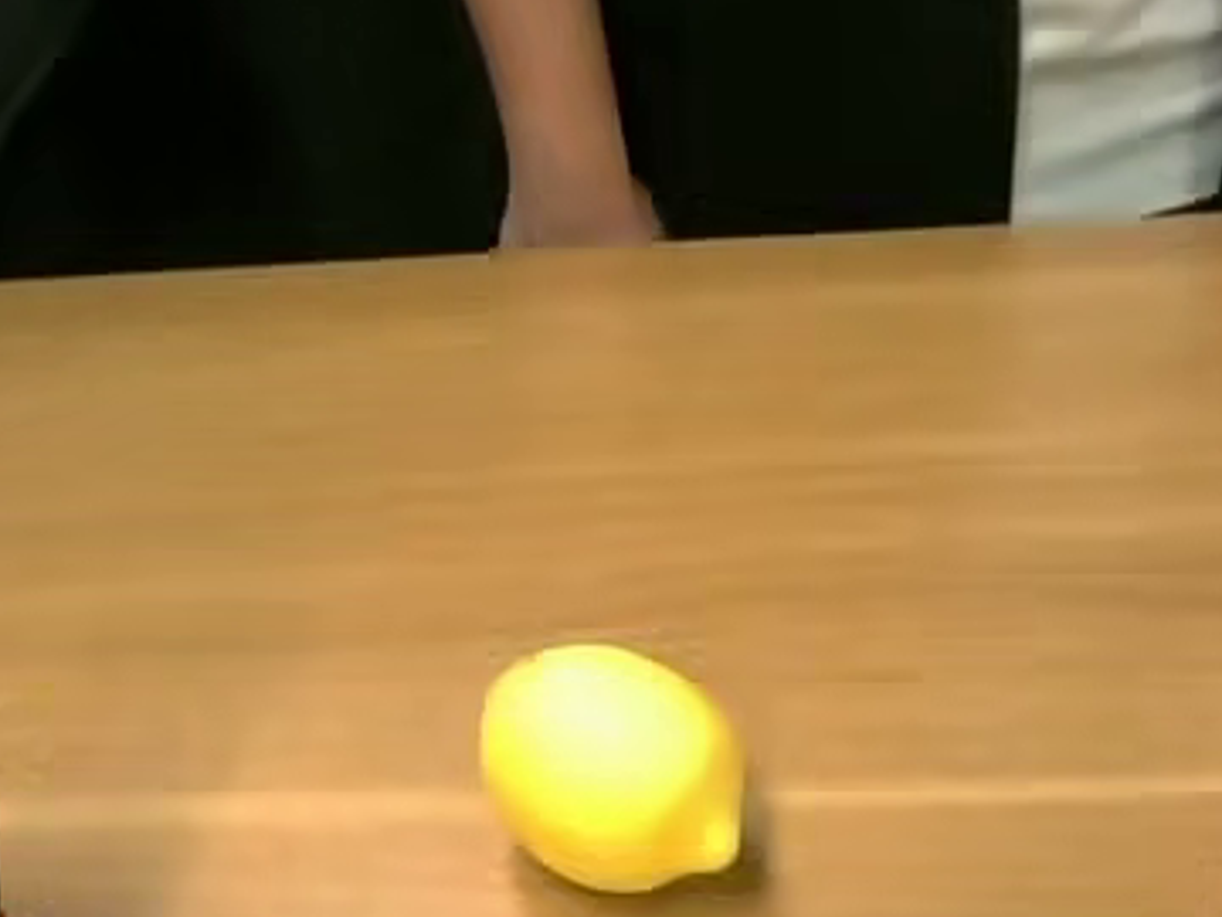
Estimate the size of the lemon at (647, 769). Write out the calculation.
True size ≈ 5.6 cm
Edges: (483, 769), (741, 769)
Size in pixels = 741 - 483 = 258 px
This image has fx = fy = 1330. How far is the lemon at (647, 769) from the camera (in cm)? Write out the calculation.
Depth = focal length × true size / size in pixels = 1330 × 5.6 / 258 = 28.9 cm
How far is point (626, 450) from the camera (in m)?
0.461
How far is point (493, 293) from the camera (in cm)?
58.7
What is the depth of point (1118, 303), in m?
0.528
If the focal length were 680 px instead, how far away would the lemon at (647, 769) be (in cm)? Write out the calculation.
Depth = focal length × true size / size in pixels = 680 × 5.6 / 258 = 14.8 cm
